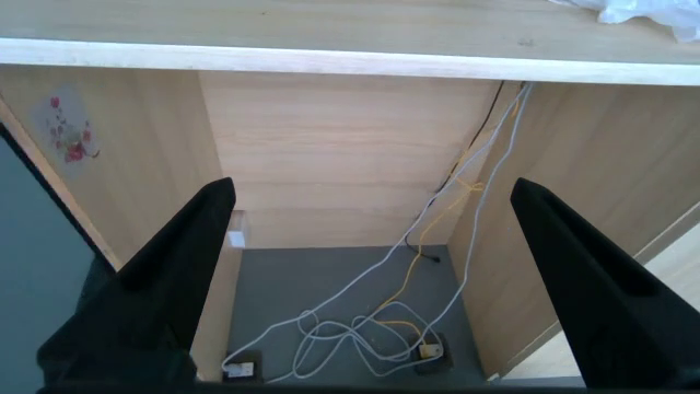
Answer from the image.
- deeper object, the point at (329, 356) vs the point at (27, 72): The point at (329, 356).
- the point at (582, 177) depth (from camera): 27 inches.
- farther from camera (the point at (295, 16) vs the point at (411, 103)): The point at (411, 103).
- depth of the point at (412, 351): 42 inches.
